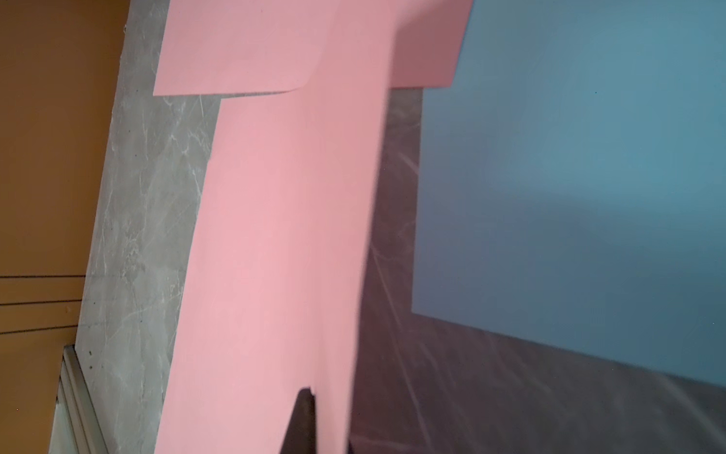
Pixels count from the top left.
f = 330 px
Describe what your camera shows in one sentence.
Pink sheets that look like paper and a blue sheet lie over a grey, marble-patterned surface, with one pink sheet raised close to the camera and a dark tip near the bottom edge.
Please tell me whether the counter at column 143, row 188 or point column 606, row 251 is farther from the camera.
Probably the counter at column 143, row 188.
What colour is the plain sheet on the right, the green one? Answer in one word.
Blue
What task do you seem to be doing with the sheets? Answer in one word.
Unclear
